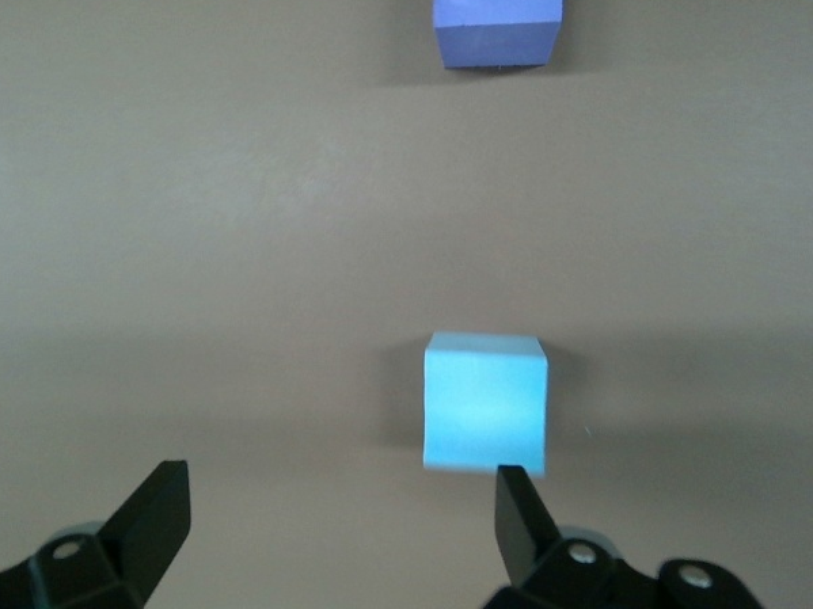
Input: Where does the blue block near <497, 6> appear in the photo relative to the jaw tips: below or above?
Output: above
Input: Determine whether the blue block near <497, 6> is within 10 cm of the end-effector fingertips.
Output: no
